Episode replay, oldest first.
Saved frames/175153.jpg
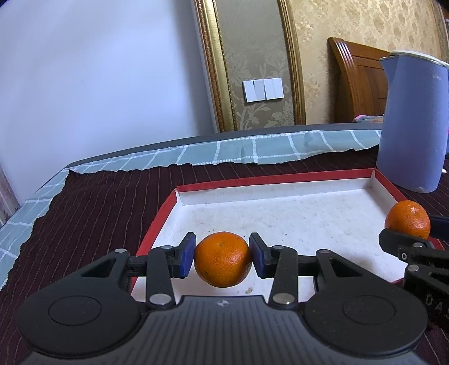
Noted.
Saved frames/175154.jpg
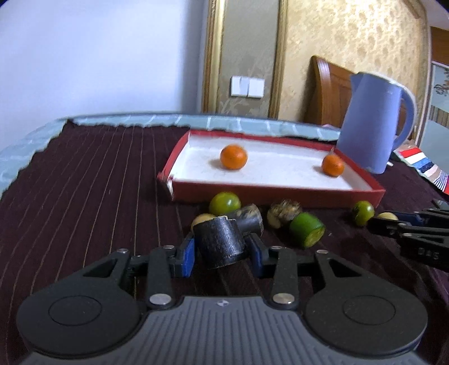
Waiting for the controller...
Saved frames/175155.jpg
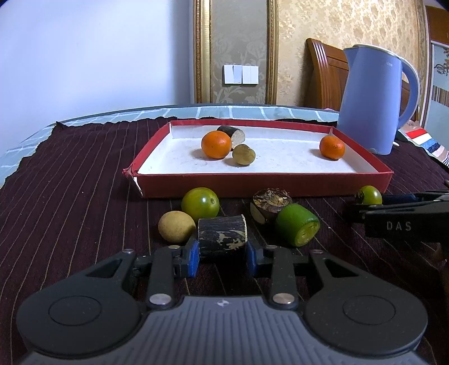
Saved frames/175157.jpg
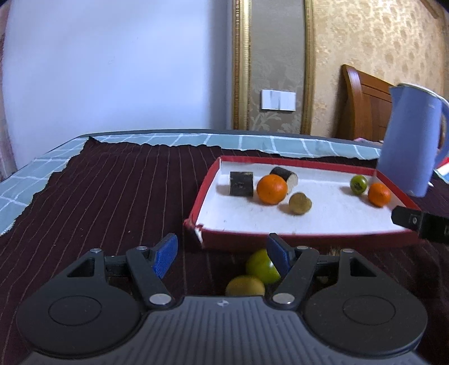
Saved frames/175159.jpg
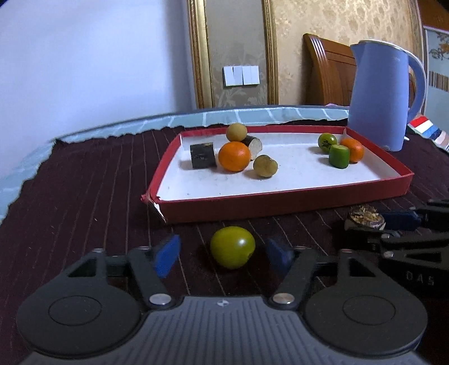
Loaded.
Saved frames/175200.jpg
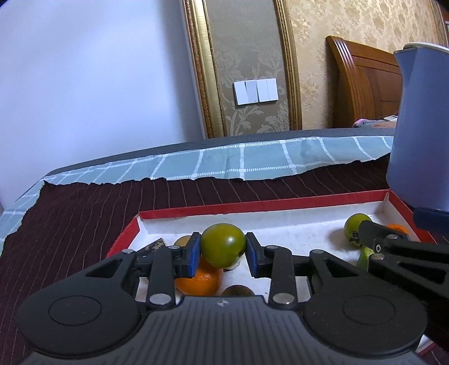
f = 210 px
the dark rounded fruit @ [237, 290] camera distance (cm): 14.5
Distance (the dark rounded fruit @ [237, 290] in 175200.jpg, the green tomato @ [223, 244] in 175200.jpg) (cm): 4.3
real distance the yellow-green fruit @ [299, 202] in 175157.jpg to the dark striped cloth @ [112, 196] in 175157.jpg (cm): 27.9
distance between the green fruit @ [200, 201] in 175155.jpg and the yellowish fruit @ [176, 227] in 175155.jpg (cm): 3.1
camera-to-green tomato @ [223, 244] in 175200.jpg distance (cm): 13.5
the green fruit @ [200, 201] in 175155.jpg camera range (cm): 17.9
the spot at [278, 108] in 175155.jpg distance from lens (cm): 58.8
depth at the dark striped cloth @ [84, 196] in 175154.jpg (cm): 24.5
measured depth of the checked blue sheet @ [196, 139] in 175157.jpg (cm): 58.0
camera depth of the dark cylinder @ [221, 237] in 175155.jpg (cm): 13.7
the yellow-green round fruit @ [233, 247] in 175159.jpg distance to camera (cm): 14.7
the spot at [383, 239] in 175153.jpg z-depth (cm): 12.5
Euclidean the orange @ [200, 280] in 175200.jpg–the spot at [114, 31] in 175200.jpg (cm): 91.2
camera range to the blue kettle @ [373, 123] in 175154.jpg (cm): 37.1
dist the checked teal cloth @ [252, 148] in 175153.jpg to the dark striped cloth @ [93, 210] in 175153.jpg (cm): 37.8
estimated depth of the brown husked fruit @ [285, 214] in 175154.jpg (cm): 21.9
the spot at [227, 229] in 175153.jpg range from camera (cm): 26.3
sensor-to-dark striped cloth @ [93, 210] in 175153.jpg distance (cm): 35.7
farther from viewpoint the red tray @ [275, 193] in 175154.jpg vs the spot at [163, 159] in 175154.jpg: spot at [163, 159] in 175154.jpg
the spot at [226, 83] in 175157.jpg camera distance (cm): 87.6
